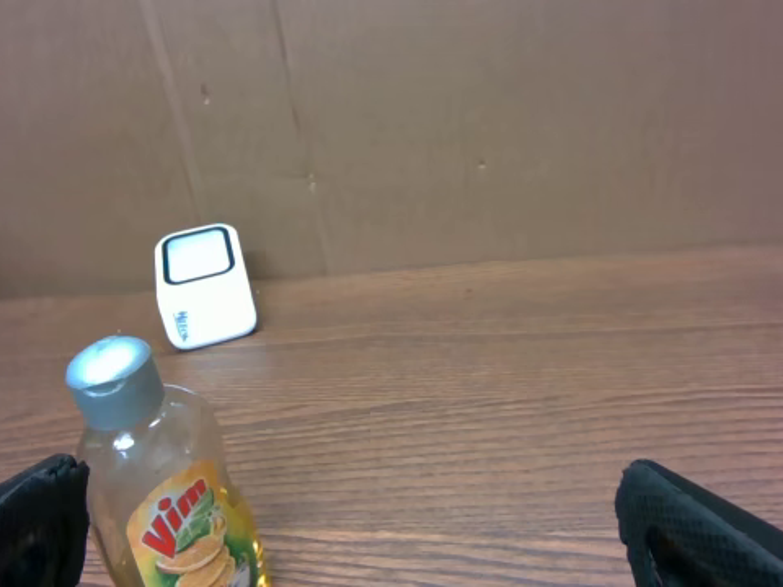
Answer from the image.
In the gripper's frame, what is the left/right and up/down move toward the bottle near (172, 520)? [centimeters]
You'd move 7.9 cm left and 10.2 cm down.
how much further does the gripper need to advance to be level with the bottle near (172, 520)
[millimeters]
83 mm along the approach axis.
